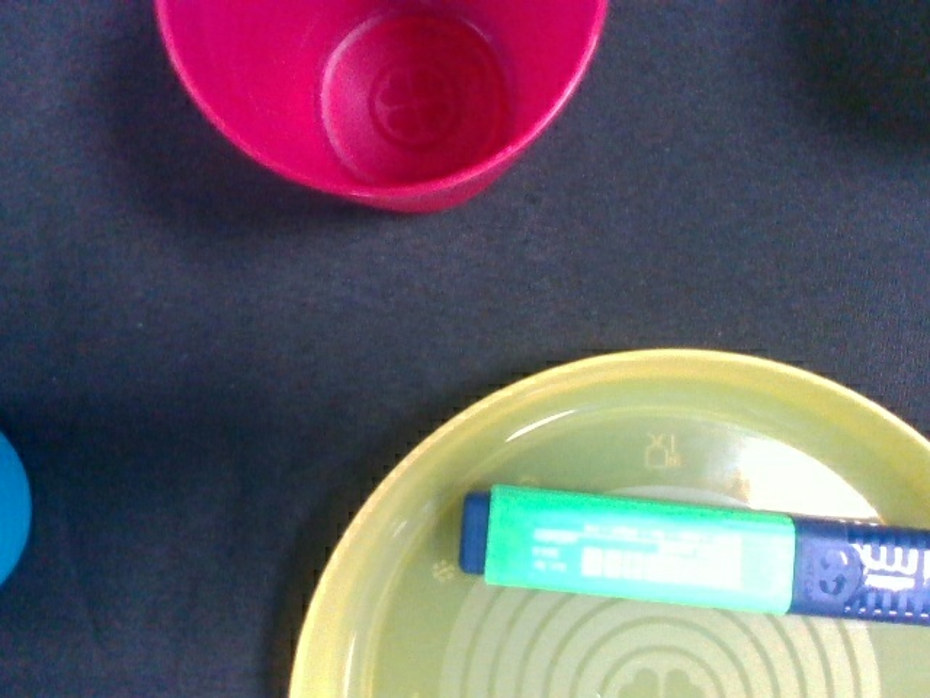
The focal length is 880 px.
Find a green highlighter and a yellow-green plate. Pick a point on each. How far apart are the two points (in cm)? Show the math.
Green highlighter: pixel (641, 551), depth ≈ 21.7 cm
Yellow-green plate: pixel (436, 524), depth ≈ 23.1 cm
Offset across the image ≈ 5.1 cm
Depth offset = 23.1 - 21.7 = 1.4 cm
Total distance = √(offset across the image² + depth offset²) = √(5.1² + 1.4²) = 5.3 cm
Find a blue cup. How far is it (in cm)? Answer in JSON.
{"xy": [7, 511], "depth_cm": 21.7}
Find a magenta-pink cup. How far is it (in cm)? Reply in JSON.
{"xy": [384, 87], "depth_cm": 23.3}
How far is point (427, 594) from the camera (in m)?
0.232
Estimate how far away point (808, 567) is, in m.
0.216
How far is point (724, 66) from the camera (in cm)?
23.4
